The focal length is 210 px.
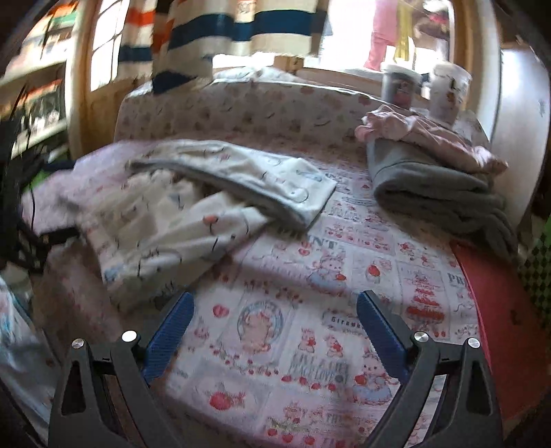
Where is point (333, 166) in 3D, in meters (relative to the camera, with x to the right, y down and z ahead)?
(0.101, -0.116, 0.351)

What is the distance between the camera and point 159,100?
49.5 centimetres

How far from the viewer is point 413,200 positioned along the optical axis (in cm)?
23.1

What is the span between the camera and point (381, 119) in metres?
0.26

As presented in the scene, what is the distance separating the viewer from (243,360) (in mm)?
104

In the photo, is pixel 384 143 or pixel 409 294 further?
pixel 384 143

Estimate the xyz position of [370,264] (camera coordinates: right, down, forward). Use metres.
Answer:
(0.079, 0.027, 0.163)

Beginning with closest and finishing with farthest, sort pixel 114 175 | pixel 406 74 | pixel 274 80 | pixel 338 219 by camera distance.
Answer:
pixel 338 219
pixel 114 175
pixel 406 74
pixel 274 80

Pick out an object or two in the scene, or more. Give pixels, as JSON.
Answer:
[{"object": "window", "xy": [347, 40]}]

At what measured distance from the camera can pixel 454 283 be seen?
0.15 m

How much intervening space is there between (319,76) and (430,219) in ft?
1.68

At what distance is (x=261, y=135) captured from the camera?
0.49 m

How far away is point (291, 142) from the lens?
18.10 inches

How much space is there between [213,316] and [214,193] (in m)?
0.13

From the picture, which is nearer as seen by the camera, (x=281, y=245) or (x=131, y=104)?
(x=281, y=245)

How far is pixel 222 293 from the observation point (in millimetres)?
139

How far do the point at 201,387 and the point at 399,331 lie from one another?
3.99 inches

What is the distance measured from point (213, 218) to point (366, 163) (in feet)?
1.25
